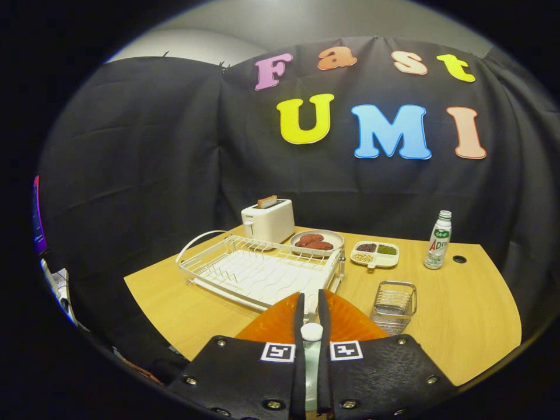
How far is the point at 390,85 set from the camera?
0.52m

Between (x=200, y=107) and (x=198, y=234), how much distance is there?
793 millimetres

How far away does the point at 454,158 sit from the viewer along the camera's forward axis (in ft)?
1.59

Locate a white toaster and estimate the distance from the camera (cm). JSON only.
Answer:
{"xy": [268, 220], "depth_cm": 63.4}

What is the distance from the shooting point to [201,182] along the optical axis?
3.146 feet

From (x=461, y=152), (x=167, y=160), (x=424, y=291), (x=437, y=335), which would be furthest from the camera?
(x=167, y=160)

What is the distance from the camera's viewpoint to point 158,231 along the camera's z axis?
32.26 inches

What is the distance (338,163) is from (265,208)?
1.193 feet

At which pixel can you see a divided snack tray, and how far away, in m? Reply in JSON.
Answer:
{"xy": [375, 253], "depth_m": 0.513}

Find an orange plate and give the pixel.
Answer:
(352,324)

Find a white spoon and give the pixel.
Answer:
(311, 332)

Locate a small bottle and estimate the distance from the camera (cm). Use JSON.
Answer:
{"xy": [438, 240], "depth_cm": 36.5}

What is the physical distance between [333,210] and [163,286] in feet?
2.43

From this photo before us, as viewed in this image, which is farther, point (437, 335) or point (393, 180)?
point (393, 180)

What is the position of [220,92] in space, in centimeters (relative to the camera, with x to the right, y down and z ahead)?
(-38.1, -77.0, 86.2)

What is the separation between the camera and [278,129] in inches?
32.45

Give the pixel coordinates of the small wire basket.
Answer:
(394, 304)

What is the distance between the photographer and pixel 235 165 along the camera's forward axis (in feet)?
3.22

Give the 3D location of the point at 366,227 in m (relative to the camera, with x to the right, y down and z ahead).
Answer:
(0.372, 0.087, 0.761)

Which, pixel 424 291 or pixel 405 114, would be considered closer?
pixel 424 291

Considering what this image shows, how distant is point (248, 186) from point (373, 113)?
716 millimetres

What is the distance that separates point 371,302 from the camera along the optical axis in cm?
32.9

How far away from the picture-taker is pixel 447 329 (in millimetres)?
177
